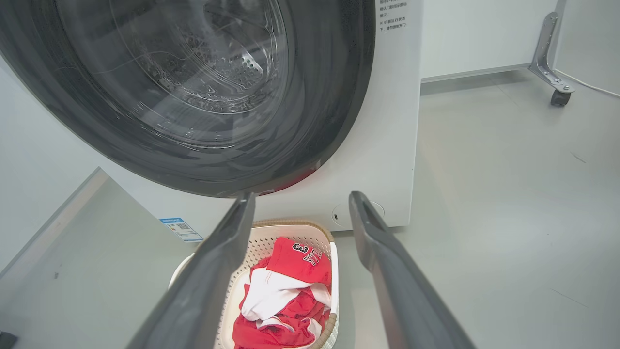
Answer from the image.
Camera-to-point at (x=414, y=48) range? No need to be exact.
292 millimeters

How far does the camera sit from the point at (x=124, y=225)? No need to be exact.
888 millimeters

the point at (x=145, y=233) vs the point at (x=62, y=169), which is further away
The point at (x=62, y=169)

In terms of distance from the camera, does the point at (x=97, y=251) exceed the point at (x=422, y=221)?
Yep

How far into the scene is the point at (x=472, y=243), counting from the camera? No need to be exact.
520 millimeters

